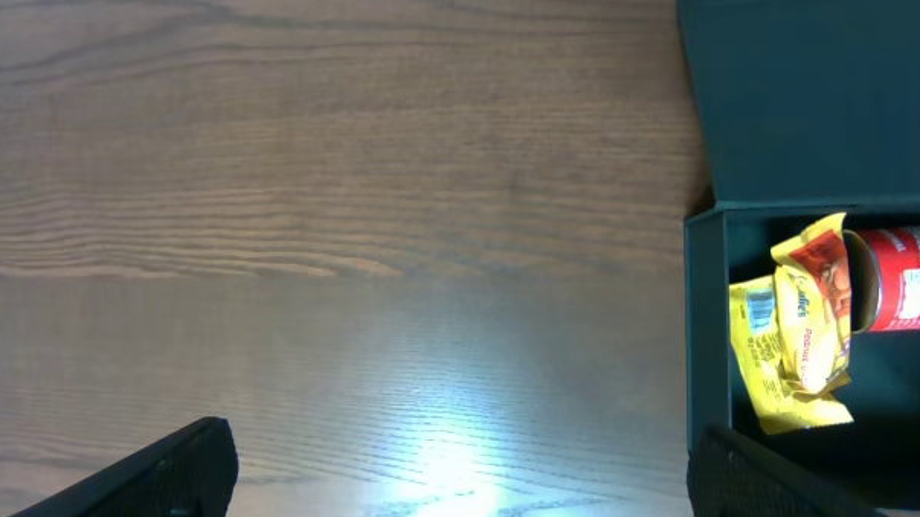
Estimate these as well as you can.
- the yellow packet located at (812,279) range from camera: 30 centimeters
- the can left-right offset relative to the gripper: right: 26 centimeters
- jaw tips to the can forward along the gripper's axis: 20 centimeters
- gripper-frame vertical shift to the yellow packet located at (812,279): down: 7 centimeters
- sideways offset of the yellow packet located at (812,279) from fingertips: right: 22 centimeters
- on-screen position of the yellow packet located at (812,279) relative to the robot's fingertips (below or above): above
